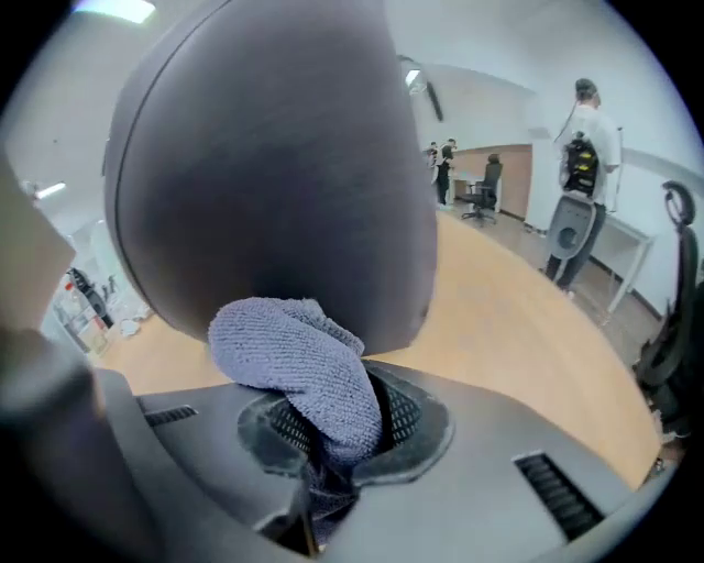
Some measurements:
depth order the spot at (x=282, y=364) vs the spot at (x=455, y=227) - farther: spot at (x=455, y=227)
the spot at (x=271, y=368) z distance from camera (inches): 2.3
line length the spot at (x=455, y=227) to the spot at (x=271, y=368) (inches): 18.7
